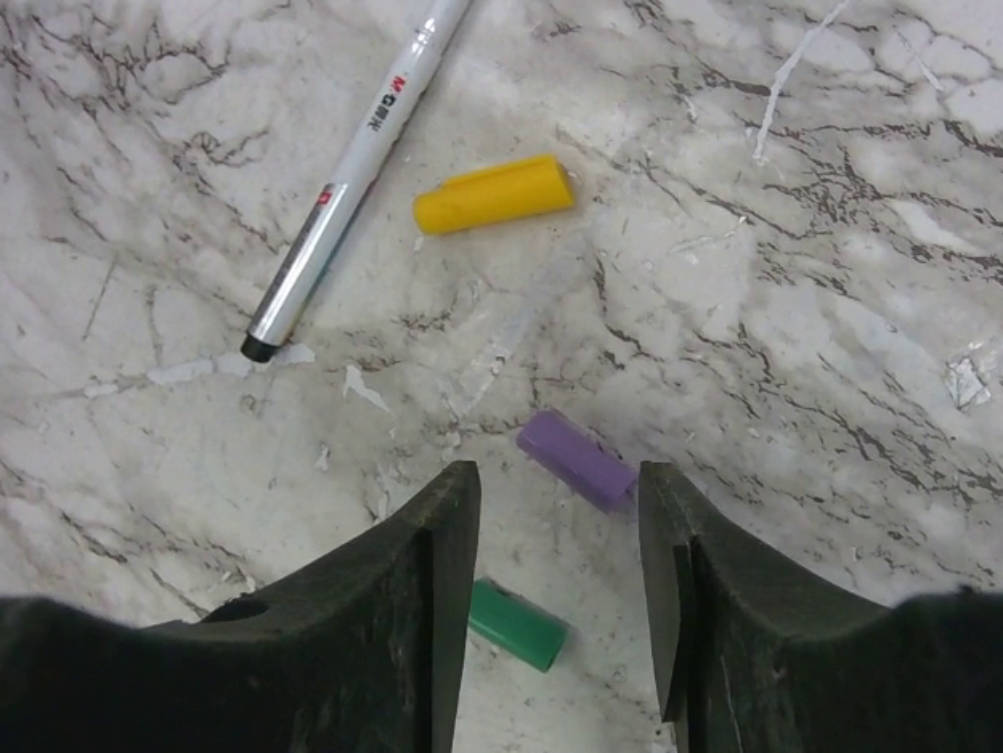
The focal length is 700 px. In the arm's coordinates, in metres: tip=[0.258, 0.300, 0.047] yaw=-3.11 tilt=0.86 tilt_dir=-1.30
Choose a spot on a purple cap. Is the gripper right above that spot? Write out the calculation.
Purple cap: at (556, 442)
Spot straight below the gripper: (593, 458)
Offset right in the picture ≈ -0.009 m
Offset up in the picture ≈ 0.004 m
Picture right, in the arm's axes = (cos(yaw), sin(yaw)) = (cos(-3.11), sin(-3.11)) = (-1.000, -0.032)
Picture up, in the arm's axes = (-sin(yaw), cos(yaw)) = (0.032, -1.000)
Move = offset right × picture right + offset up × picture up = -0.009 × (-1.000, -0.032) + 0.004 × (0.032, -1.000) = (0.009, -0.004) m
Target = tip + move = (0.258, 0.300) + (0.009, -0.004) = (0.267, 0.296) m
Length of the move = √(0.009² + (-0.004)²) = 0.010 m
Lined up (within 0.02 m)? 0.010 < 0.02, so yes
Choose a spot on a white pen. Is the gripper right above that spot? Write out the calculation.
White pen: at (414, 68)
Spot straight below the gripper: (593, 458)
Offset right in the picture ≈ -0.046 m
Offset up in the picture ≈ 0.100 m
Picture right, in the arm's axes = (cos(yaw), sin(yaw)) = (cos(-3.11), sin(-3.11)) = (-1.000, -0.032)
Picture up, in the arm's axes = (-sin(yaw), cos(yaw)) = (0.032, -1.000)
Move = offset right × picture right + offset up × picture up = -0.046 × (-1.000, -0.032) + 0.100 × (0.032, -1.000) = (0.049, -0.099) m
Target = tip + move = (0.258, 0.300) + (0.049, -0.099) = (0.307, 0.201) m
Length of the move = √(0.049² + (-0.099)²) = 0.110 m
Lined up (within 0.02 m)? 0.110 ≥ 0.02, so no
